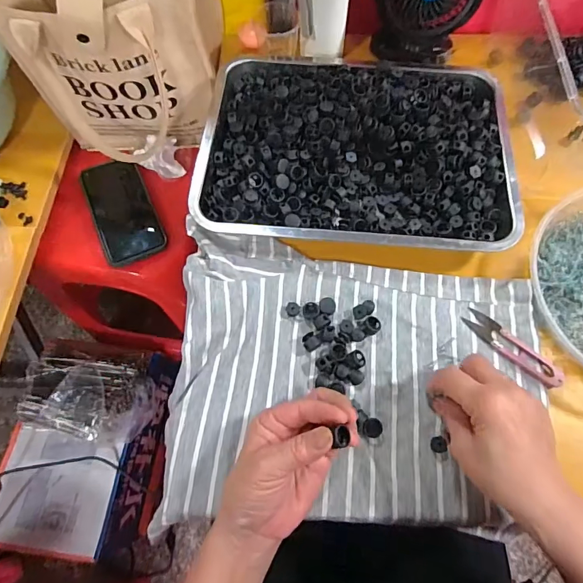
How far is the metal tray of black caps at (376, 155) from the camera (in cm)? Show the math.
Opposite edges: (200, 142), (513, 163)
True size ≈ 36.1 cm
Size in pixels = √((513 - 200)² + (163 - 142)²) = 314 px
Focal length ≈ 410 px
Depth = focal length · true size / size in pixels = 410 · 36.1 / 314 = 47.1 cm
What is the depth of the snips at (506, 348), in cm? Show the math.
Opposite edges: (468, 315), (560, 386)
True size ≈ 11.3 cm
Size in pixels = √((560 - 468)² + (386 - 315)²) = 116 px
Depth = focal length · true size / size in pixels = 410 · 11.3 / 116 = 39.9 cm
